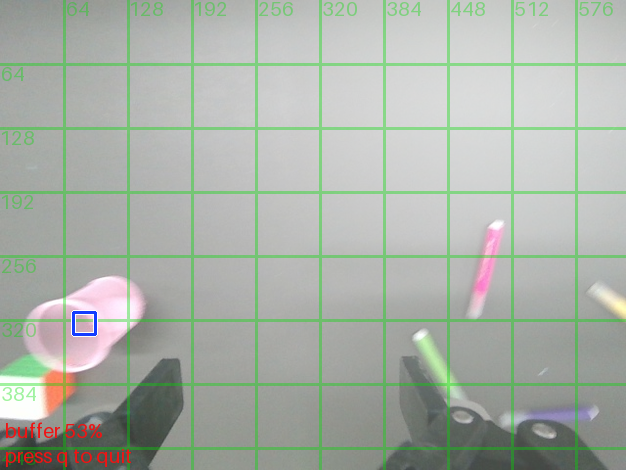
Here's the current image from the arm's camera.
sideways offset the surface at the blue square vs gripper That's 29.5 centimetres to the left.
